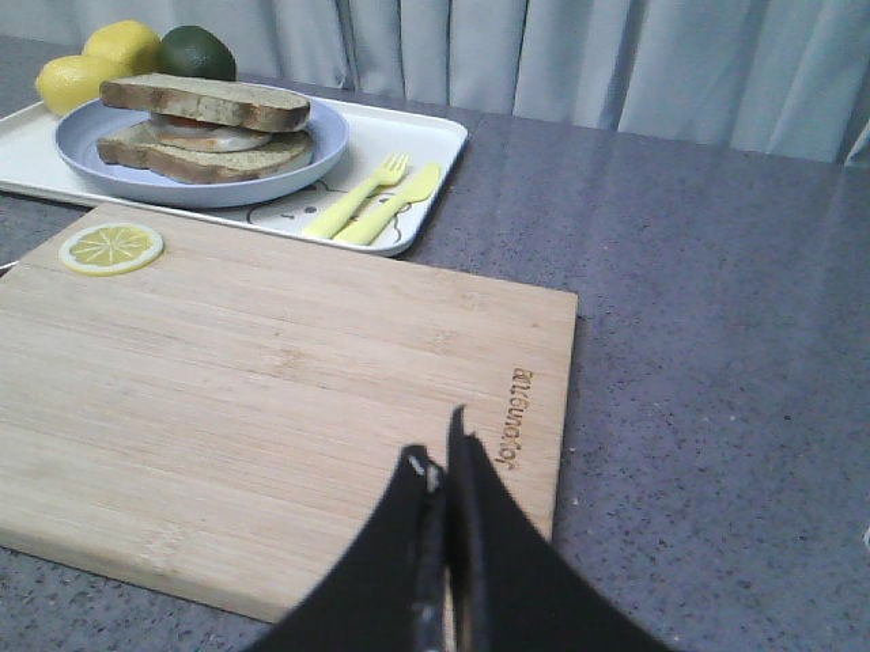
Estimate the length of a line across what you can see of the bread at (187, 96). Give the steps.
True size ≈ 15.5 cm
Edges: (103, 83), (308, 116)
Apparent size = √((308 - 103)² + (116 - 83)²) = 208 px
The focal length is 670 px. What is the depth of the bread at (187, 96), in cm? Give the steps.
Distance = focal length · true size / apparent size = 670 · 15.5 / 208 = 49.9 cm
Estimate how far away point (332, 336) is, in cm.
36.6
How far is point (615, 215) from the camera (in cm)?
55.3
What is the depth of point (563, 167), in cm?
62.3
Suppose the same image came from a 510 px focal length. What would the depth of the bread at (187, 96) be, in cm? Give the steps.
Distance = focal length · true size / apparent size = 510 · 15.5 / 208 = 38.0 cm
